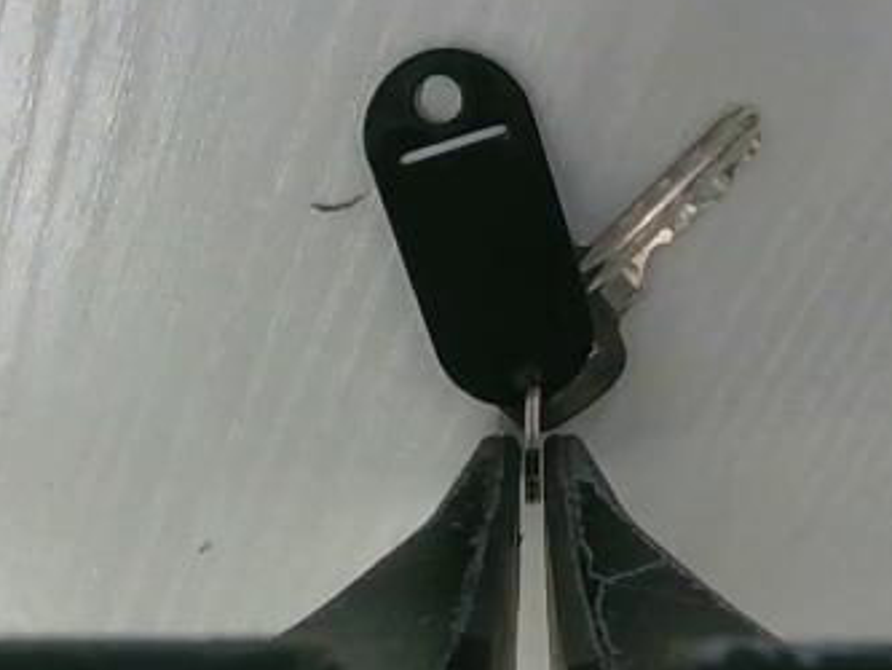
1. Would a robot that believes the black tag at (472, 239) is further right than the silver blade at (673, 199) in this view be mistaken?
Yes
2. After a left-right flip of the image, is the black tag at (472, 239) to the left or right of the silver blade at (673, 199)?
Right
